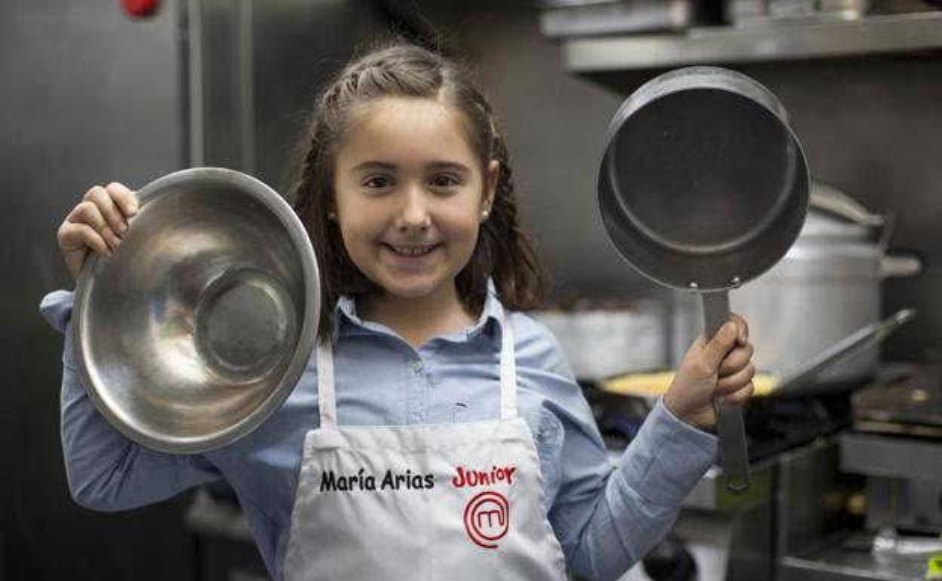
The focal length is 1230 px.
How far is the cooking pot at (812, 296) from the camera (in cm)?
177.5
